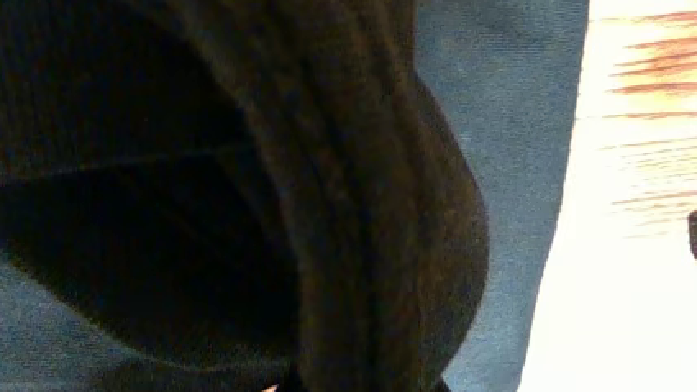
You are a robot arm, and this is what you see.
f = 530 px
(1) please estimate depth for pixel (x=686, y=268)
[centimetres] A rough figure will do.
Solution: 19 centimetres.
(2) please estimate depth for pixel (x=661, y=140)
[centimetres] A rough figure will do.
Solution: 17 centimetres.
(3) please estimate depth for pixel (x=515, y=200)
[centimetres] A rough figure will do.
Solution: 17 centimetres.
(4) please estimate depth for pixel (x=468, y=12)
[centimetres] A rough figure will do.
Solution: 14 centimetres.
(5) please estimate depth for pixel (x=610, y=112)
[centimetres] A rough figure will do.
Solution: 16 centimetres.
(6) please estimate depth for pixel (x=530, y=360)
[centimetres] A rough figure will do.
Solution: 22 centimetres.
